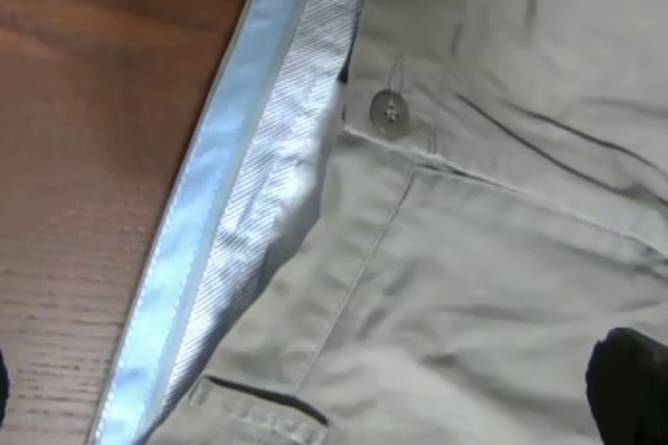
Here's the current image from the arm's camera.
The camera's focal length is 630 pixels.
From the wrist camera view, how far is the trousers at pixel <622, 158> from the fingertips?

207 millimeters

What's the horizontal offset of the button at pixel <391, 112> from the tool tip in this view?

right: 35 millimeters

How far should I advance the hand so its fingertips are level with the button at pixel <391, 112>?

146 millimeters

